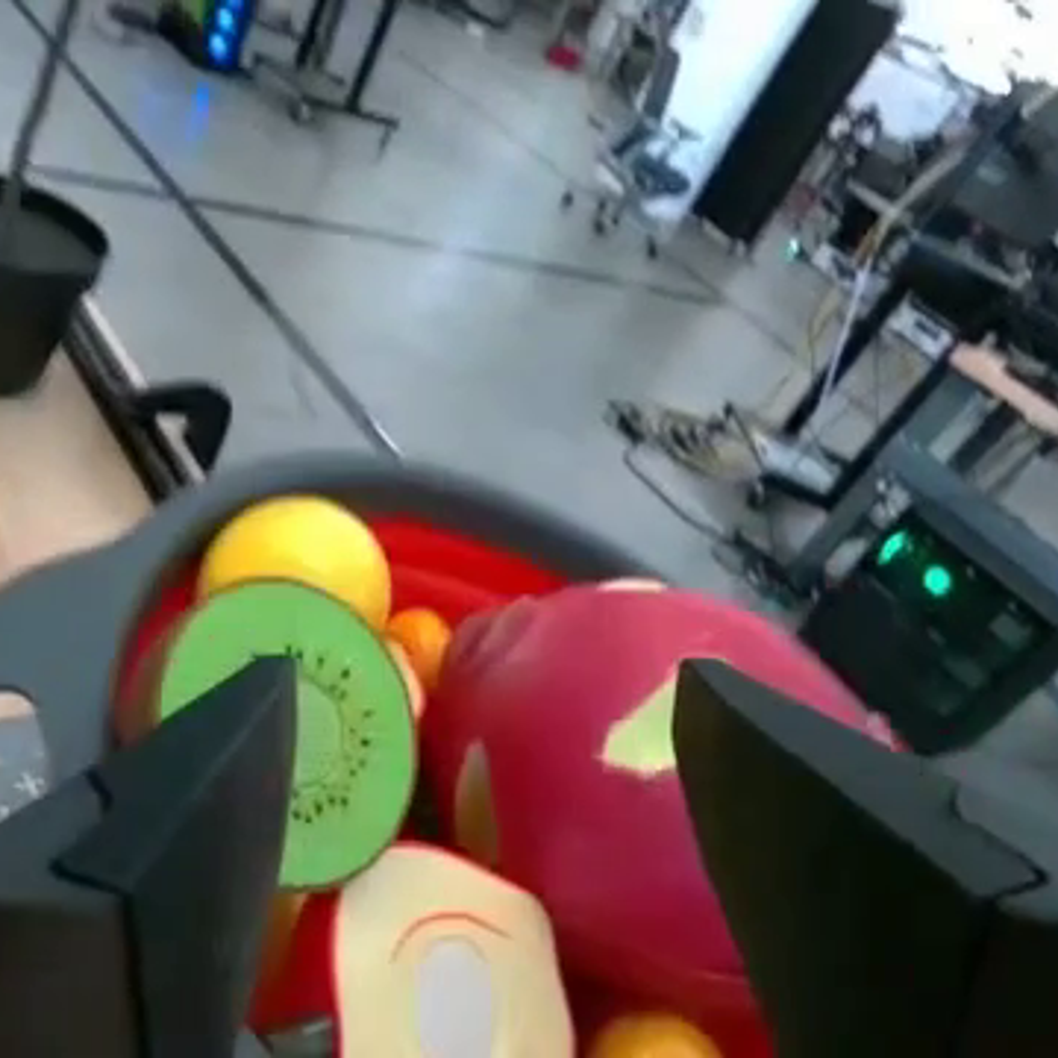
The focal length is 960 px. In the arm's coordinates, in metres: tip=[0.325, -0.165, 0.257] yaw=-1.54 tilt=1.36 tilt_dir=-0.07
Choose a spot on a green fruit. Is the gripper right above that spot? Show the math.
Green fruit: at (268, 618)
Going straight down, the gripper lands at: (269, 1020)
Offset right in the picture ~ -0.019 m
Offset up in the picture ~ 0.044 m
Picture right, in the arm's axes = (cos(yaw), sin(yaw)) = (cos(-1.54), sin(-1.54)) = (0.031, -1.000)
Picture up, in the arm's axes = (-sin(yaw), cos(yaw)) = (1.000, 0.031)
Move = offset right * picture right + offset up * picture up = -0.019 * (0.031, -1.000) + 0.044 * (1.000, 0.031) = (0.043, 0.020) m
New position = tip + move = (0.325, -0.165) + (0.043, 0.020) = (0.368, -0.145) m
Distance to move = sqrt(0.043**2 + 0.020**2) = 0.047 m
Lined up (within 0.02 m)? 0.047 >= 0.02, so no
